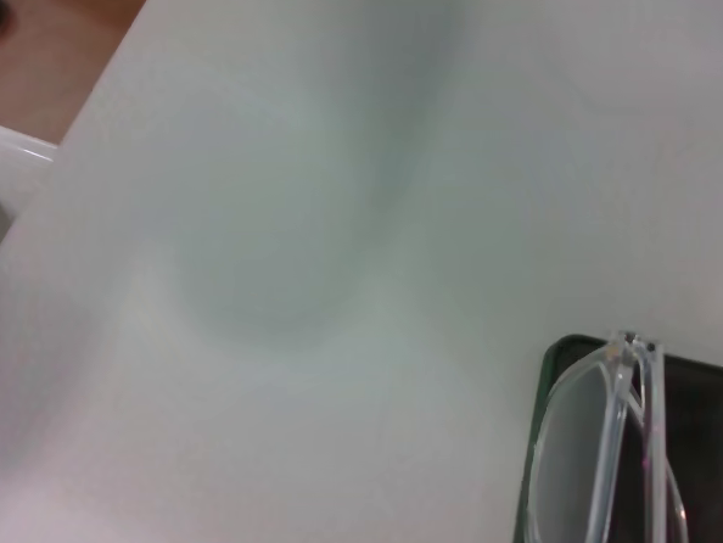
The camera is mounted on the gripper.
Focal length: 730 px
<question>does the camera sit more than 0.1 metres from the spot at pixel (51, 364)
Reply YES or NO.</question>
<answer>YES</answer>
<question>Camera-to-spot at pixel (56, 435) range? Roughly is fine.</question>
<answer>0.25 metres</answer>
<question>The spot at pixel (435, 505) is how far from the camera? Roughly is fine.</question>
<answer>0.24 metres</answer>
